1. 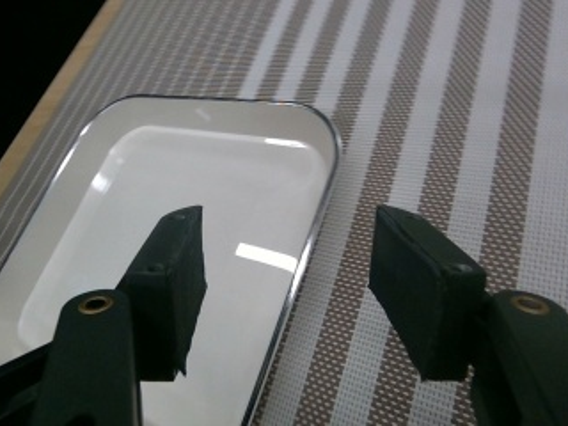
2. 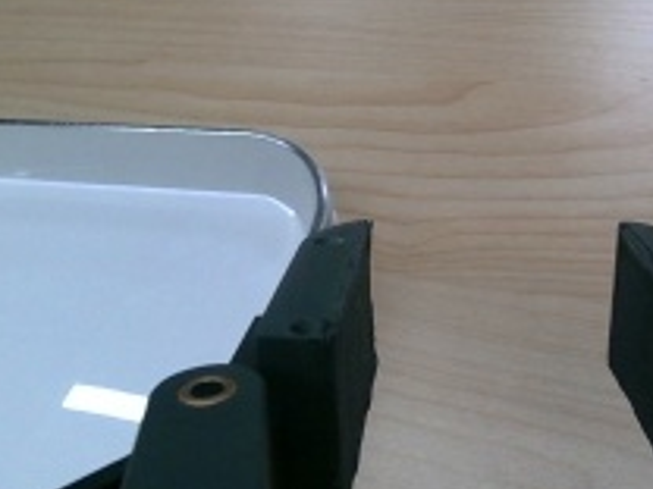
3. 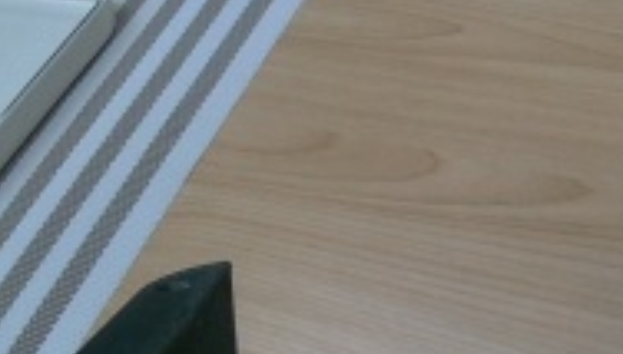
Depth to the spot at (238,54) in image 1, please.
22.2 cm.
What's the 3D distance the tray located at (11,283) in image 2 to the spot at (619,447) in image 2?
17.1 cm.
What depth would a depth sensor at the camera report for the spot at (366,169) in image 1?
16.2 cm.
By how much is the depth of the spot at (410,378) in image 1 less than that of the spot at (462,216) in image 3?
9.8 cm.
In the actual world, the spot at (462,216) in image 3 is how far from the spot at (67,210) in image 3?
15.1 cm.
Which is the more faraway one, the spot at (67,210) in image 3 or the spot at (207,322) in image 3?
The spot at (67,210) in image 3.
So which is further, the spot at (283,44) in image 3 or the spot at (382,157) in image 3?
The spot at (283,44) in image 3.
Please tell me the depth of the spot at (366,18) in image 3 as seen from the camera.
29.8 cm.
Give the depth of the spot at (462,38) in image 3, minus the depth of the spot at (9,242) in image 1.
5.4 cm.
